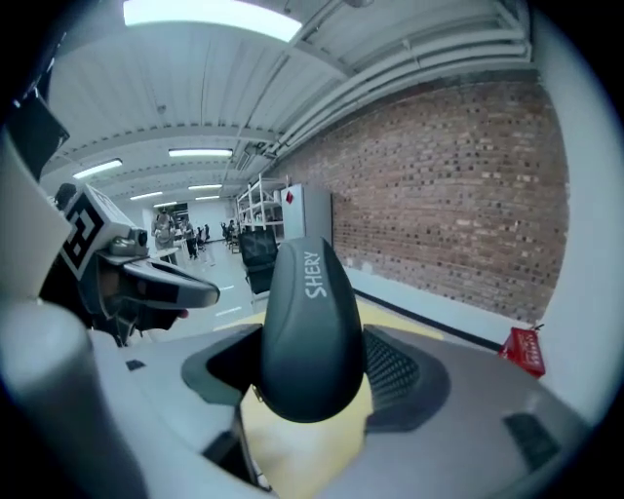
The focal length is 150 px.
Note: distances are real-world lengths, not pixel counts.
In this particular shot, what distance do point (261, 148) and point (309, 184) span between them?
157.0cm

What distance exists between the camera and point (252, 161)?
3.083 metres

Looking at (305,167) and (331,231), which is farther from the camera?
(305,167)

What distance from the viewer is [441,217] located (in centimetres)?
109.0

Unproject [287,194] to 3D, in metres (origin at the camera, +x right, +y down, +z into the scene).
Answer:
(-0.360, -0.810, 1.941)

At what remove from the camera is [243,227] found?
481.7 cm

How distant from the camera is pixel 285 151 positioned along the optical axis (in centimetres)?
263.9

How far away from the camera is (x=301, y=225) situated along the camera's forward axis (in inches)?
73.04

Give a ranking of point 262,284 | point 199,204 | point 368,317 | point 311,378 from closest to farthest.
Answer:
point 311,378
point 368,317
point 262,284
point 199,204

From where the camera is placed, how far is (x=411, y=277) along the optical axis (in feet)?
4.668

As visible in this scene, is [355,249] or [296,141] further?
[296,141]

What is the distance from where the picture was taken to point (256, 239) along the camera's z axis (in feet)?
5.884

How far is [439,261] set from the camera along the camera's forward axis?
3.839 feet

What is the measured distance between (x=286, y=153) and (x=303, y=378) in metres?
3.626

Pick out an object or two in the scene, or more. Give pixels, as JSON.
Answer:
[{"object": "case", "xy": [309, 322]}]

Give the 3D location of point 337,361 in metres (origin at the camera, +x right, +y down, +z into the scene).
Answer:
(0.012, 0.053, 0.062)

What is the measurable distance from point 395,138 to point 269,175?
3.402 m

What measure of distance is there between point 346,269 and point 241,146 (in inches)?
136.11
